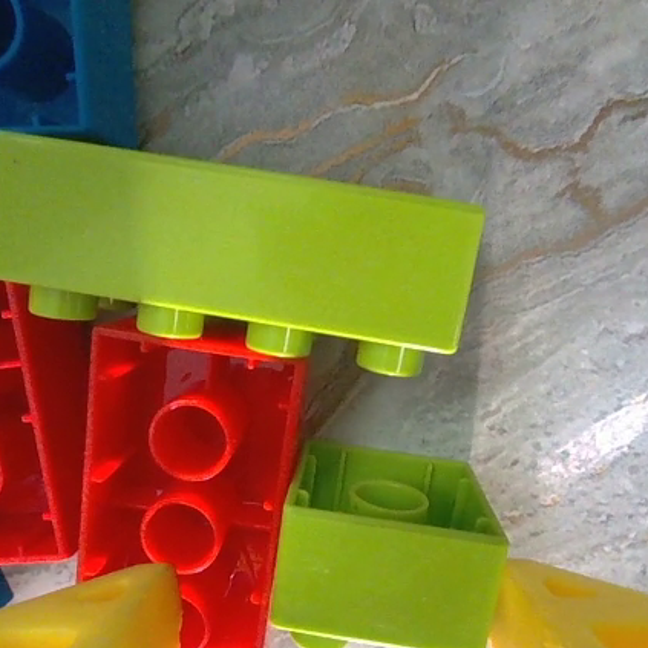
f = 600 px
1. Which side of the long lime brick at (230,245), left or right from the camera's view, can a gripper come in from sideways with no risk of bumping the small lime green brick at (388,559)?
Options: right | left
left
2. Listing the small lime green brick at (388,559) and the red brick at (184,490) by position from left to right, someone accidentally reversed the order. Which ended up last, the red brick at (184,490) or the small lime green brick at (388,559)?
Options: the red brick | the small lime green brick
the red brick
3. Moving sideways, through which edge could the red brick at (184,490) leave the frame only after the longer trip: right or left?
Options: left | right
right
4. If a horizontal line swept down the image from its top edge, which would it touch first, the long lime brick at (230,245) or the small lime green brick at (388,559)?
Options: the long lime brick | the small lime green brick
the long lime brick
